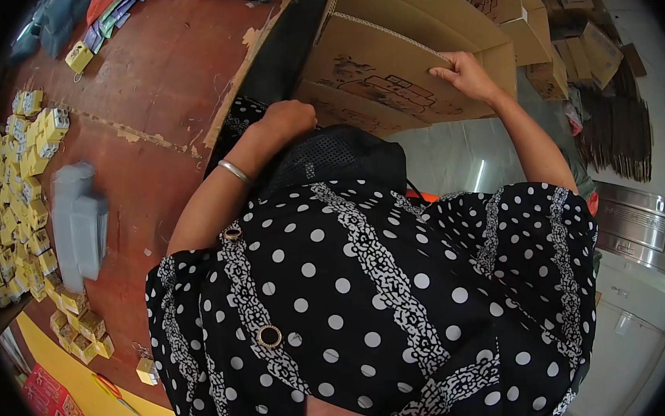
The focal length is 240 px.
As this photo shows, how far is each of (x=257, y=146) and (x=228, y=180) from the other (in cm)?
5.7

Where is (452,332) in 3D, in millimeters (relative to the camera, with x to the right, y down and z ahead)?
(78, 82, 127)

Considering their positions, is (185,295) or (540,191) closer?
(185,295)

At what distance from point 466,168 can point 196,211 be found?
1.40 m

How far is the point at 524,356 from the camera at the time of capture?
0.305 feet

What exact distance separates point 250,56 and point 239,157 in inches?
6.22

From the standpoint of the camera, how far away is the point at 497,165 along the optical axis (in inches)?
52.62

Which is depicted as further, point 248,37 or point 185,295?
point 248,37

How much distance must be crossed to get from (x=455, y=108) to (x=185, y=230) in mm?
596

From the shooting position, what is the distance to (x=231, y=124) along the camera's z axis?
0.36 m

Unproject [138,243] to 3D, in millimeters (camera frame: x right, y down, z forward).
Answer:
(-314, 58, 289)

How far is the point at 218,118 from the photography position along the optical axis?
0.972 ft

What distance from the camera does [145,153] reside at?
27.2 cm

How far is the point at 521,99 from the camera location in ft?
4.49

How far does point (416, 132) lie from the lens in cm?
112.0

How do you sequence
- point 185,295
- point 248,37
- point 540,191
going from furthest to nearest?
point 248,37 > point 540,191 > point 185,295

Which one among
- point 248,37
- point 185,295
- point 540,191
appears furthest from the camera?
point 248,37

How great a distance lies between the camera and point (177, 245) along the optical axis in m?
0.26

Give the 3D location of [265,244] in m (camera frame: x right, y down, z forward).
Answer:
(-0.056, 0.031, 0.192)

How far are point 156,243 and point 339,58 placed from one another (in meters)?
0.46

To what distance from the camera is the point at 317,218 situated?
19.6 centimetres

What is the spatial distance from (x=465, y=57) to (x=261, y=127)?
34.3cm
